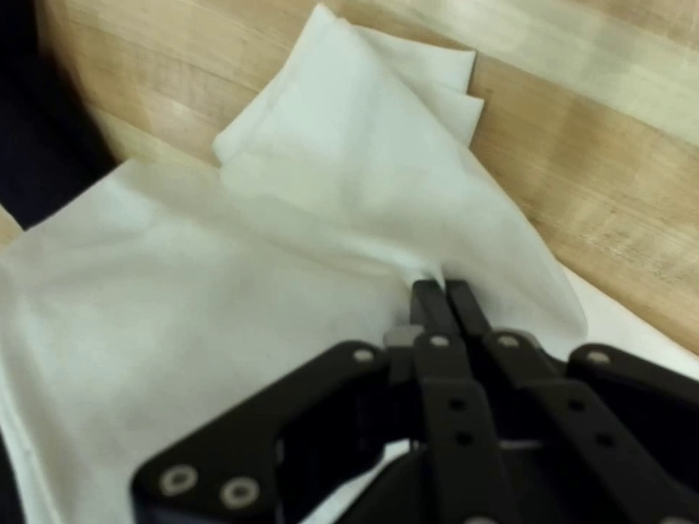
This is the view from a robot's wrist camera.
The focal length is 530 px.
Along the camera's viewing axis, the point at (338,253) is 191 millimeters out.
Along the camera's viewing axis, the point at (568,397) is 99 millimeters out.
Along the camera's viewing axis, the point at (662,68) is 173 millimeters out.
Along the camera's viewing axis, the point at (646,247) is 210 millimeters out.
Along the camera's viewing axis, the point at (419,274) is 176 millimeters out.
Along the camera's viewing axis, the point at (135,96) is 267 millimeters out.
